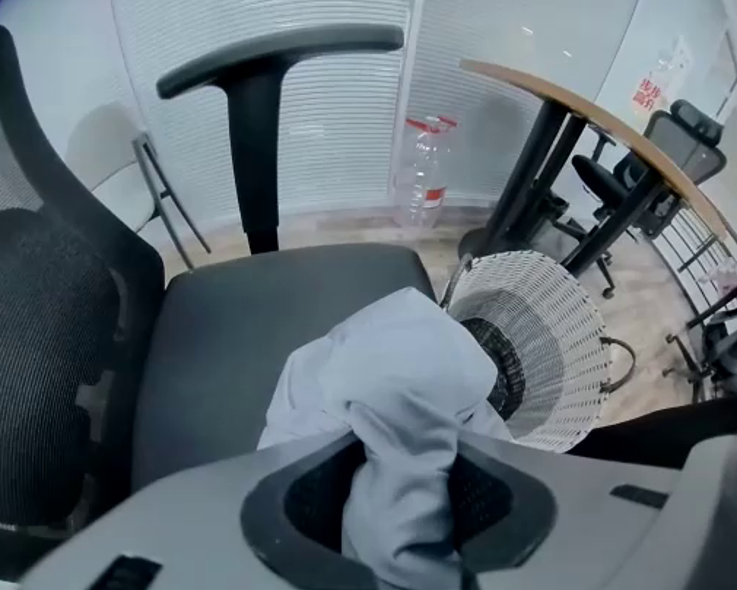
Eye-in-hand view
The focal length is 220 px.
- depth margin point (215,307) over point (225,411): 7 cm
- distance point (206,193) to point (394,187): 92 cm
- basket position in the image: (556,357)
